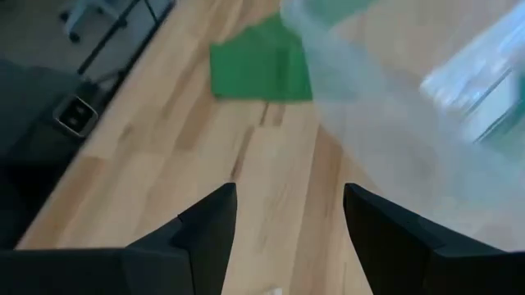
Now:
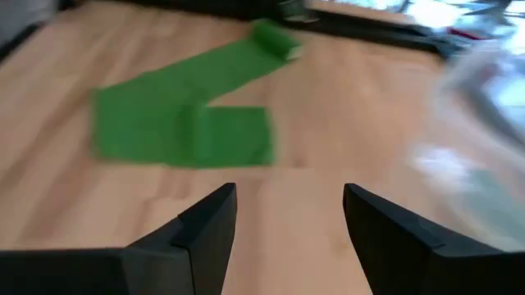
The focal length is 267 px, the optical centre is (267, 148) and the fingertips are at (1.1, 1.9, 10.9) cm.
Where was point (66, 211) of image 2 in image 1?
[197, 135]
